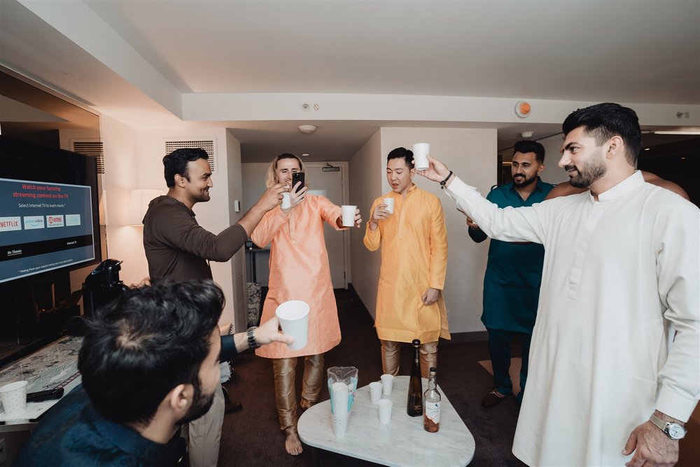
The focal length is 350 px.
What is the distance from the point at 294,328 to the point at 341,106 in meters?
2.45

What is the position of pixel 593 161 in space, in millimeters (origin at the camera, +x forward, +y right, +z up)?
(1216, 850, 252)

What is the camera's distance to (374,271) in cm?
393

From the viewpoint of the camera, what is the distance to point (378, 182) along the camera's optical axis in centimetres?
353

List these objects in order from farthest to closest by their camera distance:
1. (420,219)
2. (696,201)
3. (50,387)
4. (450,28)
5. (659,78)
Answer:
(696,201) → (659,78) → (420,219) → (450,28) → (50,387)

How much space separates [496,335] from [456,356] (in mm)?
915

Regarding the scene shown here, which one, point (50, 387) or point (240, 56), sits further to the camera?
point (240, 56)

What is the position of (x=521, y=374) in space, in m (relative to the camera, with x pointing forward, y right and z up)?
(2.41, 1.19, -0.98)

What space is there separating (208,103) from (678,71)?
377 centimetres

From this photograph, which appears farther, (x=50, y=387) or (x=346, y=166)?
(x=346, y=166)

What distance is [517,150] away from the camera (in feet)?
7.68

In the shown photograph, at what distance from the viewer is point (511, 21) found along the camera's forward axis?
75.0 inches

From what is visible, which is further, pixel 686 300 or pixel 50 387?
pixel 50 387

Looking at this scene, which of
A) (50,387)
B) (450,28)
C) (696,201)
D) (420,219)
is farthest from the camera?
(696,201)

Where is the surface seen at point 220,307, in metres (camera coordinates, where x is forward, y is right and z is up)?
(0.87, -0.32, -0.18)

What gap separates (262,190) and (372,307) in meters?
2.84

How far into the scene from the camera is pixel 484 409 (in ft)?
7.93

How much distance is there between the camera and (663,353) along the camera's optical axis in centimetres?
110

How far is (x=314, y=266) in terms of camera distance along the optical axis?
6.86ft

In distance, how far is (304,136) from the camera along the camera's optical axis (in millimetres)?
3799

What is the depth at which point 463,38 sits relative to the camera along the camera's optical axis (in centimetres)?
209

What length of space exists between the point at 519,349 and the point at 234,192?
3.32 meters

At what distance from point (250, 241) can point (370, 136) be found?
2125 mm
